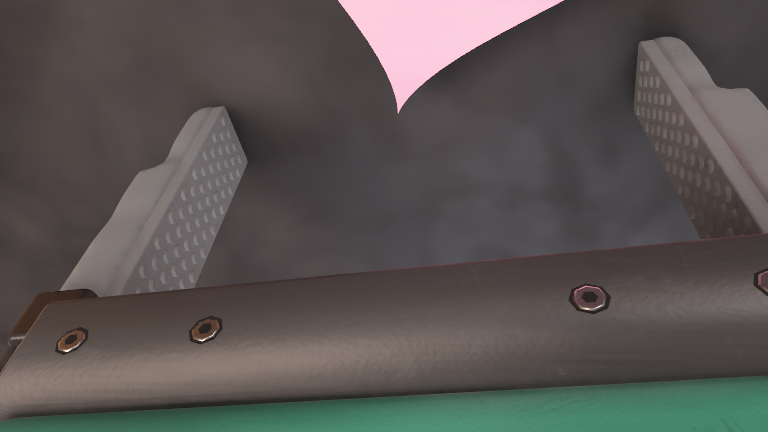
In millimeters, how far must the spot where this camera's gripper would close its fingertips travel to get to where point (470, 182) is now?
30

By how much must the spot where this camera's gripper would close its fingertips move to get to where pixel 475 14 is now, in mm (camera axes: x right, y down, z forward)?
(8, -12, -40)

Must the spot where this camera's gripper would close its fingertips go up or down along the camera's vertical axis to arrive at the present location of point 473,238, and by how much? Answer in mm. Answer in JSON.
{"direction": "down", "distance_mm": 38}

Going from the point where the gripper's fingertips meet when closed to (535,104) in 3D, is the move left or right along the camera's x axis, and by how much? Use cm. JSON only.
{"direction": "right", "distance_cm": 3.0}

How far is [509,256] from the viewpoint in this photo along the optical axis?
19.6 cm

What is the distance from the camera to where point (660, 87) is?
0.132 meters

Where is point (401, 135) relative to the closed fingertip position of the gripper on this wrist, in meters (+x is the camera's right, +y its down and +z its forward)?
(-0.006, 0.007, 0.006)

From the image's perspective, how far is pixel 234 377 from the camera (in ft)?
0.237

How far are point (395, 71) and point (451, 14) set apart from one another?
0.70 inches

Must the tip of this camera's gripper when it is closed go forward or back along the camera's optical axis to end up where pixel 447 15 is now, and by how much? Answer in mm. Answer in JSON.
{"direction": "back", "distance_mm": 39}

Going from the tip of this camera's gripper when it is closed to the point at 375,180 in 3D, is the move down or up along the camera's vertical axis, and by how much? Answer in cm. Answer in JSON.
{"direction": "down", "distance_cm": 1.9}

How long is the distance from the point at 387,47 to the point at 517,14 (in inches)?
1.12

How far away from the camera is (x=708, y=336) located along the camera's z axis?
0.208 feet

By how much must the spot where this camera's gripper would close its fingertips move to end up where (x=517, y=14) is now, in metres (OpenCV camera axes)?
(0.017, -0.012, -0.040)

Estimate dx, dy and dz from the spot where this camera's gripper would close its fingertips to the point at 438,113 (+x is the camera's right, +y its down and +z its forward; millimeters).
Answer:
(4, 2, 1)

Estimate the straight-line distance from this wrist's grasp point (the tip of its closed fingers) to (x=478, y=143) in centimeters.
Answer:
2.0

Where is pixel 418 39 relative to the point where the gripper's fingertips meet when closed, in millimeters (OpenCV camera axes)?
(-4, -8, -35)

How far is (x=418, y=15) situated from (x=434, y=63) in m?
0.011

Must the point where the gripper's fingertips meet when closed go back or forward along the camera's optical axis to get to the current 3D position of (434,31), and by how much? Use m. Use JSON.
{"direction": "back", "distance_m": 0.037}

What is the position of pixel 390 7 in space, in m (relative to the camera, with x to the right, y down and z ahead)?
(0.001, -0.044, 0.122)
